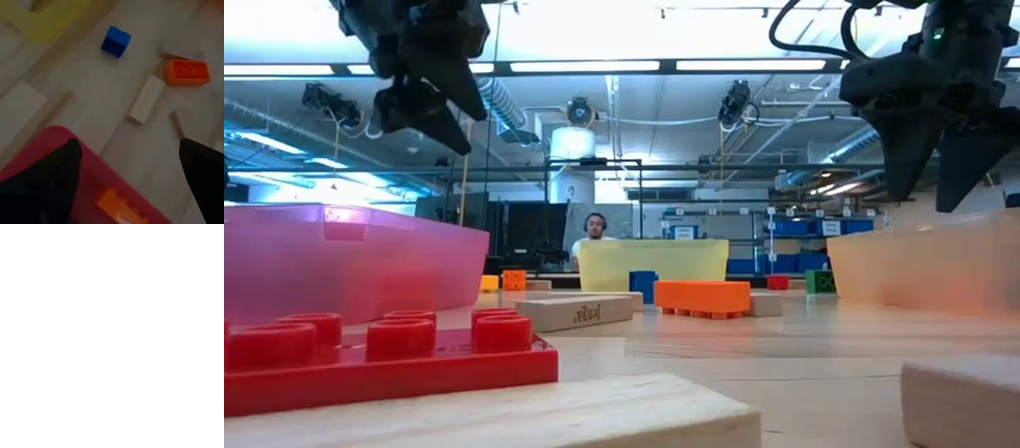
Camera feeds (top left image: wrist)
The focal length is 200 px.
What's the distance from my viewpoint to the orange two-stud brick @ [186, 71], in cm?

29.7

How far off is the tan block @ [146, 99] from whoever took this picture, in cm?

27.8

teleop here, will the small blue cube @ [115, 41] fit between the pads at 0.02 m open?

No

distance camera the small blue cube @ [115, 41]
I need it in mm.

267

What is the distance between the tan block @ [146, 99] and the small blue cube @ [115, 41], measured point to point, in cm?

8.8

